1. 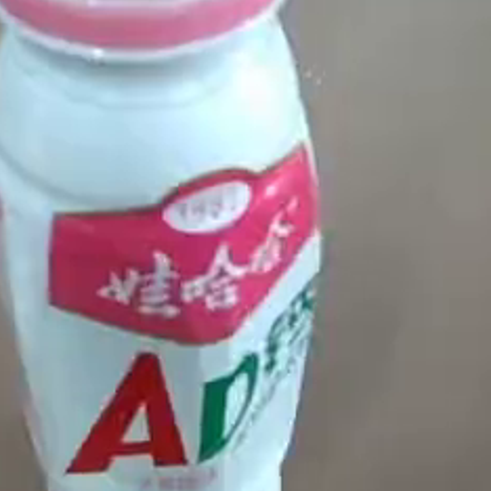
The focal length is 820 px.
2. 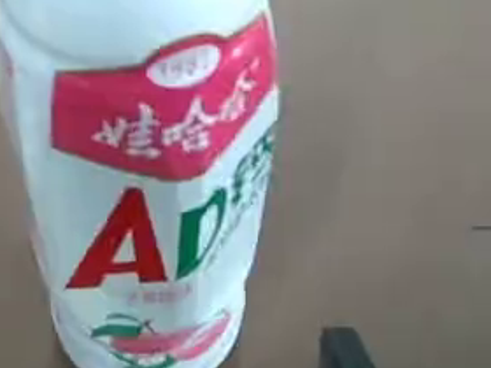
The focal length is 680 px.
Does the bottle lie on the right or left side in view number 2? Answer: left
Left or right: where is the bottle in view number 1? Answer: left
